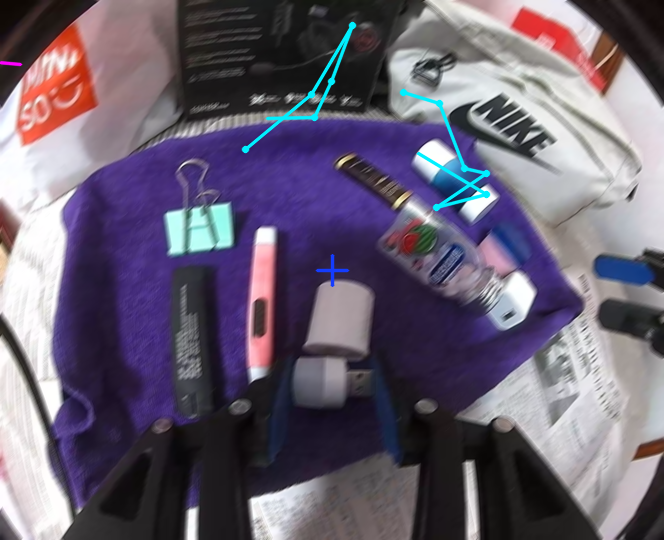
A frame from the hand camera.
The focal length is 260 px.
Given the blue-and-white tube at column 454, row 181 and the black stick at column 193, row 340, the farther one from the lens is the blue-and-white tube.
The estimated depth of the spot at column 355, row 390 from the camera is 10.6 cm.
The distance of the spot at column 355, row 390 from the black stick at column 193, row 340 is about 7.9 cm.
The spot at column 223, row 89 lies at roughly 20.5 cm from the camera.
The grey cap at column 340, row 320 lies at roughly 11.1 cm from the camera.
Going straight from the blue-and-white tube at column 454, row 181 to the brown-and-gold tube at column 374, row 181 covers 6.6 cm.
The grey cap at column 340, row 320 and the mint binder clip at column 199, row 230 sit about 9.7 cm from each other.
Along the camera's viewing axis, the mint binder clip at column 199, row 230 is 13.8 cm out.
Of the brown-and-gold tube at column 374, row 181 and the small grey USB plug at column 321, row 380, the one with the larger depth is the brown-and-gold tube.
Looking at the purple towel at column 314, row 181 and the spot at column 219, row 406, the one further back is the purple towel at column 314, row 181.
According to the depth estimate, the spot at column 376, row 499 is 9.6 cm from the camera.
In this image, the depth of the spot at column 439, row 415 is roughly 6.8 cm.
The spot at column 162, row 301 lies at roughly 12.5 cm from the camera.
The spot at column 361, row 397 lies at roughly 11.7 cm from the camera.
